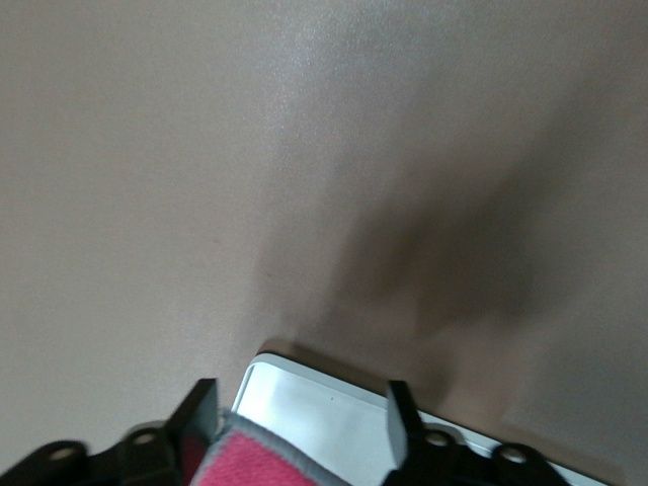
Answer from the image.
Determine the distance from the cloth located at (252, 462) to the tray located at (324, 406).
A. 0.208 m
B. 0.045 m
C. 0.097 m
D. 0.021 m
C
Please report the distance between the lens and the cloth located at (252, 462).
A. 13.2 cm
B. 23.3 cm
A
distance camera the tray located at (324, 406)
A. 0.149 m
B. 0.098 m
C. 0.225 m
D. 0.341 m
C
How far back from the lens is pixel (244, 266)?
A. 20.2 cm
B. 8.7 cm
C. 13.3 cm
A
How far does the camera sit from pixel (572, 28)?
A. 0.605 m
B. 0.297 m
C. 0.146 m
C
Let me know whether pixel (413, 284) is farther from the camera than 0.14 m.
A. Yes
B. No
A
